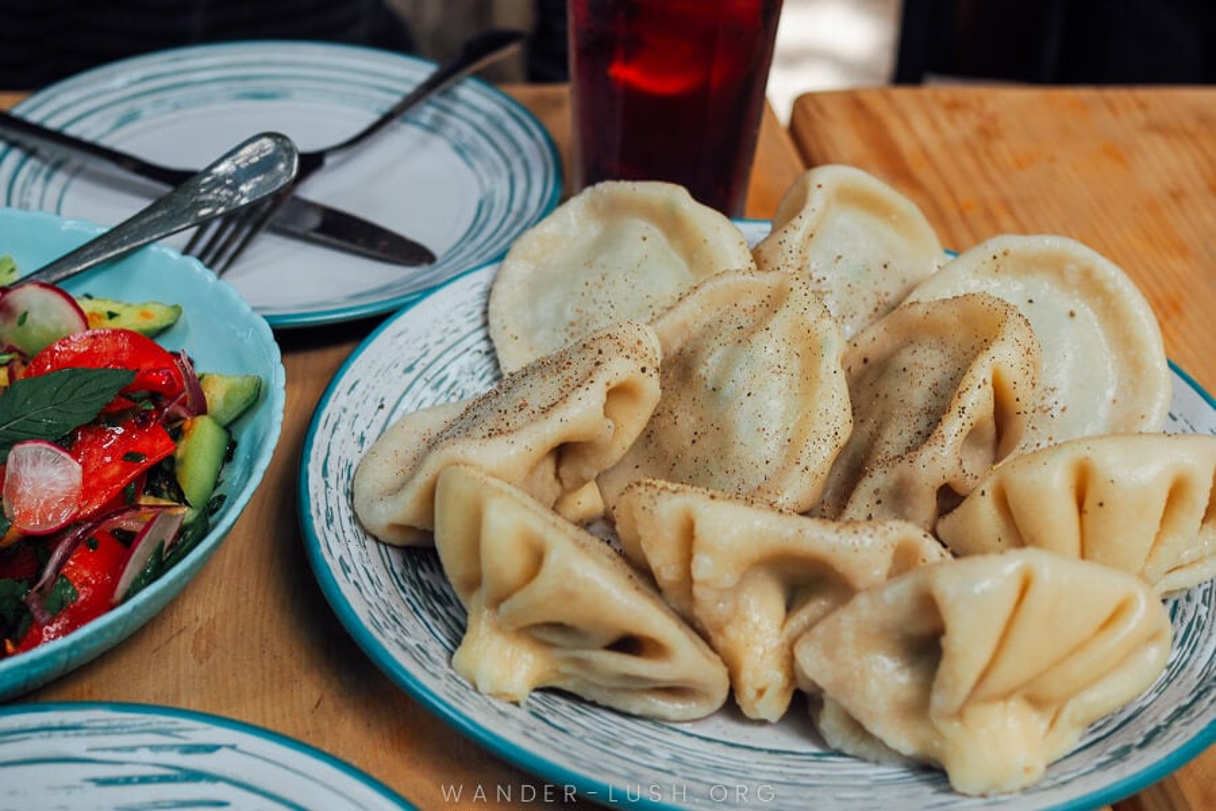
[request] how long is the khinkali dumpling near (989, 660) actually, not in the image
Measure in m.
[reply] approx. 0.081 m
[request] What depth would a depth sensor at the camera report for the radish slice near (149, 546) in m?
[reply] approx. 0.429 m
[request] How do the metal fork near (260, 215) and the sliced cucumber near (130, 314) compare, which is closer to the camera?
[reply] the sliced cucumber
